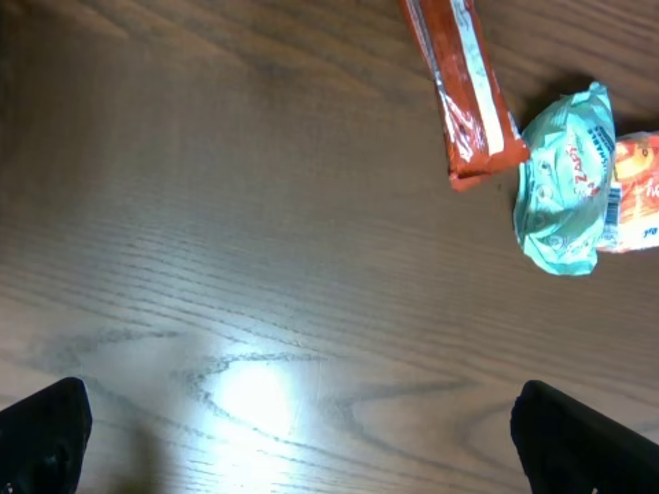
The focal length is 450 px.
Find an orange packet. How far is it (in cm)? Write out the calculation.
Pixel: (650, 179)
Endpoints: (640, 248), (653, 133)
Span in pixels = √((653 - 640)² + (248 - 133)²) = 116 px
Actual span ≈ 7.5 cm
Distance = focal length × actual span / span in pixels = 450 × 7.5 / 116 = 29.1 cm
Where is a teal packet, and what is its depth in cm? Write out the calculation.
Pixel: (571, 132)
Endpoints: (553, 273), (575, 93)
Span in pixels = √((575 - 553)² + (273 - 93)²) = 181 px
Actual span ≈ 11.7 cm
Distance = focal length × actual span / span in pixels = 450 × 11.7 / 181 = 29.1 cm
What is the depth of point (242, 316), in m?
0.315
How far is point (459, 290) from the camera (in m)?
0.324
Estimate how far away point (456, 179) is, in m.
0.296
